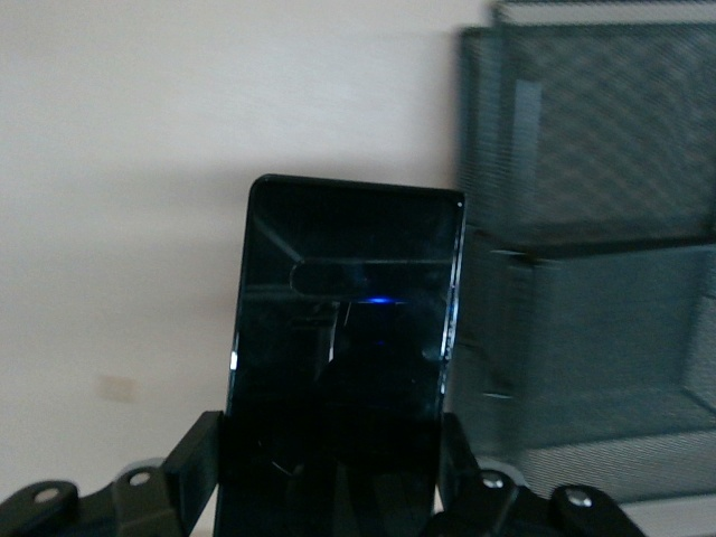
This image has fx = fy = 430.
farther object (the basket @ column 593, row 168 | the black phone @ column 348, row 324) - The basket.
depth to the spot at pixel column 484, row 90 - 33.1 centimetres.
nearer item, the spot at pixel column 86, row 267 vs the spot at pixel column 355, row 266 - The spot at pixel column 355, row 266.
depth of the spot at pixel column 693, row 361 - 41.7 centimetres.
